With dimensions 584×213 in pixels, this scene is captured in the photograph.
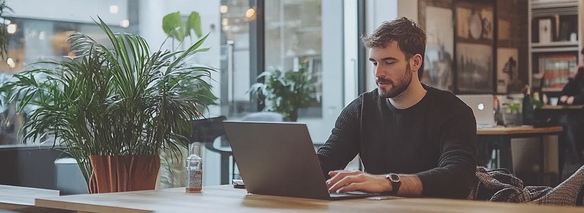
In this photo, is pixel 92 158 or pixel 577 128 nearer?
pixel 92 158

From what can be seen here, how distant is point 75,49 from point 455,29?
12.7 ft

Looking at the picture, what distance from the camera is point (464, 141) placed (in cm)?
292

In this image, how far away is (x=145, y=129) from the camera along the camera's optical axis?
155 inches

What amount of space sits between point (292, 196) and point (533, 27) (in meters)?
7.03

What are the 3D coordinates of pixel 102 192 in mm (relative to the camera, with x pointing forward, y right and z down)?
(3868, -880, 399)

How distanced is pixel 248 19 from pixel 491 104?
252 cm

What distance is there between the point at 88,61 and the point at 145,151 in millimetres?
503

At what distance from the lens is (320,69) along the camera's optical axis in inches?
283

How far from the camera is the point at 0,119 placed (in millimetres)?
5213

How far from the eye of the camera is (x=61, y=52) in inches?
216

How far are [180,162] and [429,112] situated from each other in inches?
126

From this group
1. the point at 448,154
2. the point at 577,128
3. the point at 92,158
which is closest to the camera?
the point at 448,154

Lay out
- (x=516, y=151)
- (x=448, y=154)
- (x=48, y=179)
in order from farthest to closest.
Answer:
(x=516, y=151) > (x=48, y=179) > (x=448, y=154)

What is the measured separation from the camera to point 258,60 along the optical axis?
21.8ft

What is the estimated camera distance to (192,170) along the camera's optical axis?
2782 millimetres

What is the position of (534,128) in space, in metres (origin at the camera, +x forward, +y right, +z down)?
(7.10, 2.06, 0.18)

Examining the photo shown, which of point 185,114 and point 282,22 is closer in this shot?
point 185,114

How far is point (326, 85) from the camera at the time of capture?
7.24 metres

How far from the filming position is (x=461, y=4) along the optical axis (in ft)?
26.1

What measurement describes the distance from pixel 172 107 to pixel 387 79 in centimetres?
129

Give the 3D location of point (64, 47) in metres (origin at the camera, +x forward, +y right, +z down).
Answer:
(5.49, -1.50, -0.39)

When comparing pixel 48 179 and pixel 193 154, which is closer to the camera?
pixel 193 154
